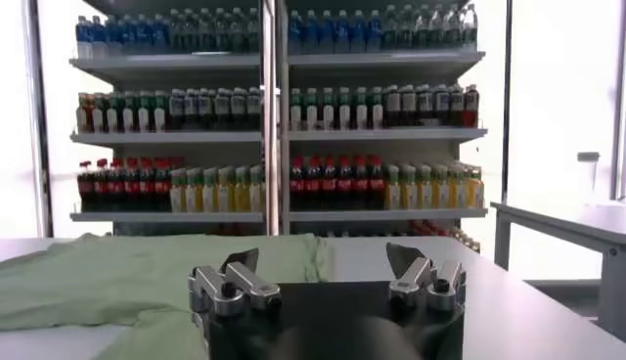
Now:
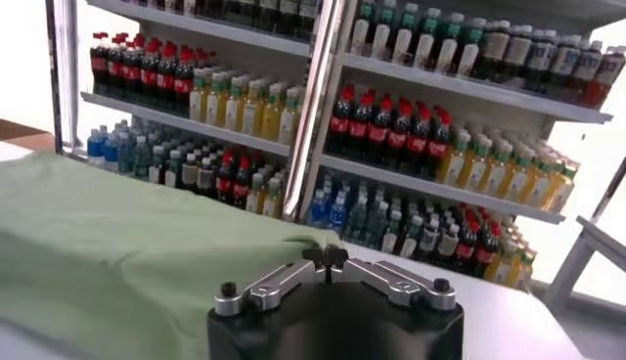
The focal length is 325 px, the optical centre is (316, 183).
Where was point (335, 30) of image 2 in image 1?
[277, 118]
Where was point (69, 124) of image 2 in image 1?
hidden
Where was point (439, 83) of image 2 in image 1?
[363, 136]
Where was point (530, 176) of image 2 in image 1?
[451, 185]
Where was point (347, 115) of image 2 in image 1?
[302, 177]
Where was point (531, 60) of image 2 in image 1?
[420, 106]
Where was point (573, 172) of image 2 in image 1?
[479, 174]
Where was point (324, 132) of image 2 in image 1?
[287, 194]
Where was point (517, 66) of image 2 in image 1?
[412, 111]
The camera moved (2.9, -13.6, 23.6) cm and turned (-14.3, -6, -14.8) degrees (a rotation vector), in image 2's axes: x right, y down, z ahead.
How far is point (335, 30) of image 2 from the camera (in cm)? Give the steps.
Same point in image 1: (277, 118)
Lens distortion: small
Without the rotation = (277, 118) rotated by (14.3, 6, 14.8) degrees = (340, 24)
Disparity in y = 24 − 30 = -6 px, too small to triangulate
Depth ≈ 99.1 cm
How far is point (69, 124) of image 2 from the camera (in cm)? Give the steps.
Same point in image 1: hidden, so can't triangulate
Depth ≈ 206.0 cm
